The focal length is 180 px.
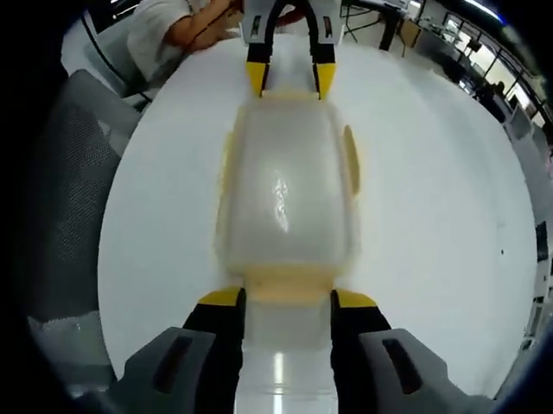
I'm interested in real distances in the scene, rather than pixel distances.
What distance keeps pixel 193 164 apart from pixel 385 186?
0.187m

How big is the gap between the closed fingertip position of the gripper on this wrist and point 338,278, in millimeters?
31

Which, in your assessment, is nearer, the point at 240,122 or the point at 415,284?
the point at 415,284

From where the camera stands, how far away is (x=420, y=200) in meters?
0.151

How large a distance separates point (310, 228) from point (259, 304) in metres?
0.070

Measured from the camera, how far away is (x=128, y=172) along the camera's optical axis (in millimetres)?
162

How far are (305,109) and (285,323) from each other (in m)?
0.205

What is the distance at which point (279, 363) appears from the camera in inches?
4.29

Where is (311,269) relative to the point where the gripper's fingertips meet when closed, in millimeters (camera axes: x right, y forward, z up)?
(10, 2, 11)

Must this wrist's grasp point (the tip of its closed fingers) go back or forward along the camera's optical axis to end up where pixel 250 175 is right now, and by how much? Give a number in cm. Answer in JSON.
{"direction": "forward", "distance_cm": 2.5}

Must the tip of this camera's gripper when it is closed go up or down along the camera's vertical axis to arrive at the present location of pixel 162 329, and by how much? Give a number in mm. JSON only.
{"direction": "down", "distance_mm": 54}

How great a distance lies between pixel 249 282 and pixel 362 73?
13.10 inches

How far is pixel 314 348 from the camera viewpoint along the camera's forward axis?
0.372 feet

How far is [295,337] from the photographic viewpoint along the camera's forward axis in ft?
0.382

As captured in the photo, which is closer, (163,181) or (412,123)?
(163,181)

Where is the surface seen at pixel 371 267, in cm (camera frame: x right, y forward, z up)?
(7.2, 13.2, -4.7)

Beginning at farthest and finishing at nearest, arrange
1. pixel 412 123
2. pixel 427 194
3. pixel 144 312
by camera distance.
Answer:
pixel 412 123 → pixel 427 194 → pixel 144 312

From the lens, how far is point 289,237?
13.7cm

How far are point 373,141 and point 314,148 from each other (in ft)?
0.234

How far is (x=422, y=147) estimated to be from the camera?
0.566 ft

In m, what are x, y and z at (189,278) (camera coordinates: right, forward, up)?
(-0.077, 0.130, -0.056)

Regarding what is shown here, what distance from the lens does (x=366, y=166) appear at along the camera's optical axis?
0.161 meters

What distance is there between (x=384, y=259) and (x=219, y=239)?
0.453 feet

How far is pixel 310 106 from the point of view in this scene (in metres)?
0.178

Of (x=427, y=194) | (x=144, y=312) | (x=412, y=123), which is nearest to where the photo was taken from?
(x=144, y=312)

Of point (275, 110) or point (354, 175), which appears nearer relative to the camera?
point (354, 175)

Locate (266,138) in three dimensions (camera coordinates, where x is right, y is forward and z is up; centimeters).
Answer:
(-1.5, 16.4, 6.8)
